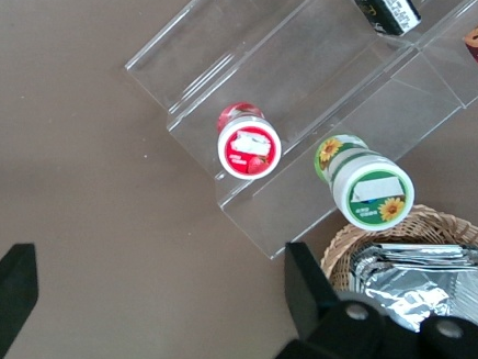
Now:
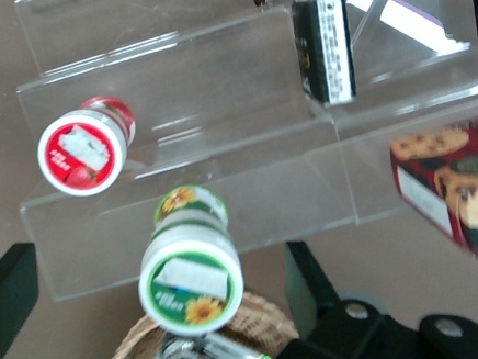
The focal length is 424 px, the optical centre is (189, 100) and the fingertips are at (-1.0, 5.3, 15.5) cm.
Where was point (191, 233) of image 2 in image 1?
[359, 162]
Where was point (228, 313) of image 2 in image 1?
[408, 205]
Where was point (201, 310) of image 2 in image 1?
[390, 209]
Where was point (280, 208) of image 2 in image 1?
[402, 123]
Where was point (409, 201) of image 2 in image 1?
out of view
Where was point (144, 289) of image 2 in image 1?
[346, 211]
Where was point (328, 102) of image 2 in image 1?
[402, 33]
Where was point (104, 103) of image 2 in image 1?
[237, 109]
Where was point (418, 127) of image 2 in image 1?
out of view
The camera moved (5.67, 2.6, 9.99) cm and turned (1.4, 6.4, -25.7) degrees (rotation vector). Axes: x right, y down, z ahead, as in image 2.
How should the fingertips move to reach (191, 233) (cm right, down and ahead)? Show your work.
Match in image 1: (359, 162)
Lens distortion: small
Corrected for the turn = (359, 162) rotated by (-1.4, -6.4, 25.7) degrees = (264, 226)
Disparity in x = 264 - 191 = 73 px
Pixels from centre = 264 - 189 = 75 px
Depth = (focal length · move right - pixels from centre · move ahead) / disparity = (424 · 5.67 - 75 · 9.99) / 73 = (2404.08 - 749.25) / 73 = 1654.83 / 73 = 22.7 cm
Right of the camera = (x - centre x) · depth / focal length = (191 - 189) · 22.7 / 424 = 0.1 cm
Down from the camera = (y - centre y) · depth / focal length = (233 - 100) · 22.7 / 424 = 7.1 cm
From the fingertips = (right, down, depth) - fingertips = (0.1, 7.1, 22.7) - (-1.0, 5.3, 15.5) = (1.1, 1.8, 7.2) cm
Between the fingers? no
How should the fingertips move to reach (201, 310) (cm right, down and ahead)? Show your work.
Match in image 1: (390, 209)
Lens distortion: small
Corrected for the turn = (390, 209) rotated by (-1.4, -6.4, 25.7) degrees = (271, 280)
Disparity in x = 271 - 201 = 70 px
Pixels from centre = 271 - 189 = 82 px
Depth = (focal length · move right - pixels from centre · move ahead) / disparity = (424 · 5.67 - 82 · 9.99) / 70 = (2404.08 - 819.18) / 70 = 1584.9 / 70 = 22.6 cm
Right of the camera = (x - centre x) · depth / focal length = (201 - 189) · 22.6 / 424 = 0.6 cm
Down from the camera = (y - centre y) · depth / focal length = (310 - 100) · 22.6 / 424 = 11.2 cm
From the fingertips = (right, down, depth) - fingertips = (0.6, 11.2, 22.6) - (-1.0, 5.3, 15.5) = (1.6, 5.9, 7.1) cm
Between the fingers? no
